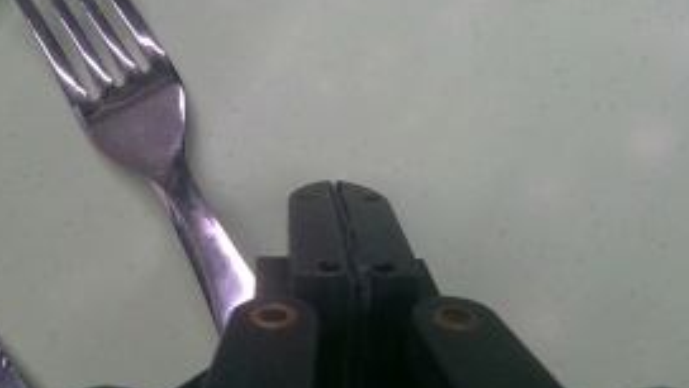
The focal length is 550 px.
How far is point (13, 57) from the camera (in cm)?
12.9
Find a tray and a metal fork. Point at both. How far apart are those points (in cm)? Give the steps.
Tray: pixel (520, 59), depth ~ 12.3 cm
Metal fork: pixel (132, 107), depth ~ 12.4 cm
Offset across the image ~ 8.7 cm
Depth offset = 12.4 - 12.3 = 0.1 cm
Distance = sqrt(offset across the image**2 + depth offset**2) = sqrt(8.7**2 + 0.1**2) = 8.7 cm
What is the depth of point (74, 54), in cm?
12.9
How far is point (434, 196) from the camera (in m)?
0.12
